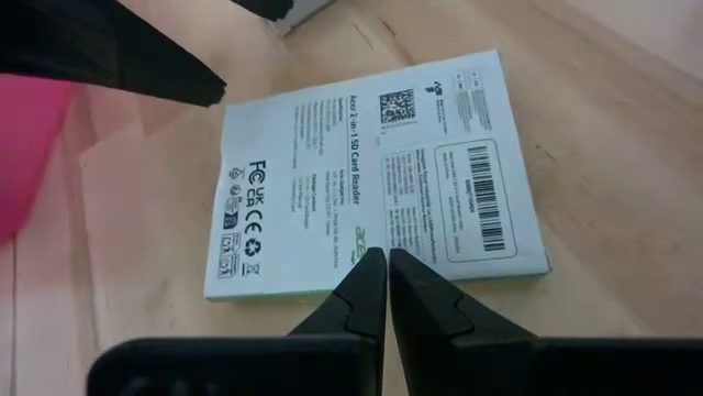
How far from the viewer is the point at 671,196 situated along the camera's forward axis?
4.36 inches

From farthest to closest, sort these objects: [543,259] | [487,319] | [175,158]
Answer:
[175,158] > [543,259] > [487,319]

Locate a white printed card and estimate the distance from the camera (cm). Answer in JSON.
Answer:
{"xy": [374, 171], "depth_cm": 12.3}

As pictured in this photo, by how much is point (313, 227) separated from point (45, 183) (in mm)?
186

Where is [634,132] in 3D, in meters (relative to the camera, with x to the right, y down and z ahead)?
(0.097, -0.024, 0.122)

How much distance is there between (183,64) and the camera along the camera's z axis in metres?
0.113

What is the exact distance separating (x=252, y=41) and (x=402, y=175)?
0.140 metres

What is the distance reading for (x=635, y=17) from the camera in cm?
14.0

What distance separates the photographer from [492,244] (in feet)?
0.336

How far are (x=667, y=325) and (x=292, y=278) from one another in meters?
0.110

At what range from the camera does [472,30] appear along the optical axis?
0.160 meters

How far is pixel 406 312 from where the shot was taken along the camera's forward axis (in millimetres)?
81

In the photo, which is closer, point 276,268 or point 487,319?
point 487,319

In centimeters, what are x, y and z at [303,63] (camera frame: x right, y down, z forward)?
(-2.6, -7.1, 18.3)

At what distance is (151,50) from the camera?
0.351 ft

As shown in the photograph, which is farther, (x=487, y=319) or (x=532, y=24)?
(x=532, y=24)

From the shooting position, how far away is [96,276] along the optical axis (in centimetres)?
16.5

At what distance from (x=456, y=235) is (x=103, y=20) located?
0.119m
